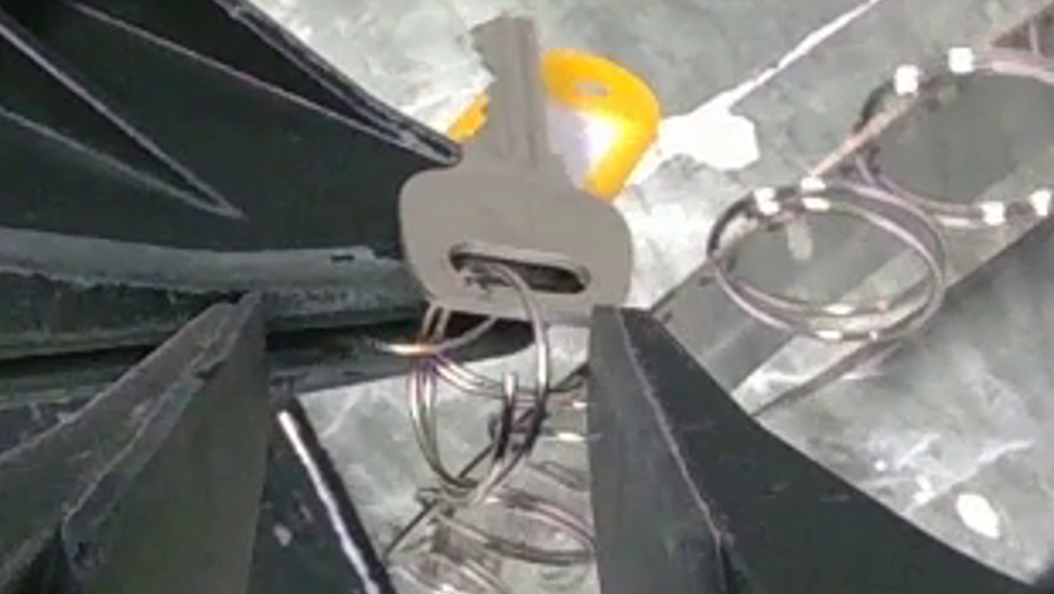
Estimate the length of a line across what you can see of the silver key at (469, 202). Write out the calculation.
Real size ≈ 2.0 cm
Edge pixels: (402, 235), (560, 160)
Apparent size = √((560 - 402)² + (235 - 160)²) = 175 px
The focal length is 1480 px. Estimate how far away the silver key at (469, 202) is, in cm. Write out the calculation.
Depth = focal length · real size / apparent size = 1480 · 2.0 / 175 = 16.9 cm
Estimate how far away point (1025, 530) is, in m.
0.249
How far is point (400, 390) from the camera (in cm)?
32.8
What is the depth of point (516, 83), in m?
0.167
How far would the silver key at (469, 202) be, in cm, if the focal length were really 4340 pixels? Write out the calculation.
Depth = focal length · real size / apparent size = 4340 · 2.0 / 175 = 49.6 cm
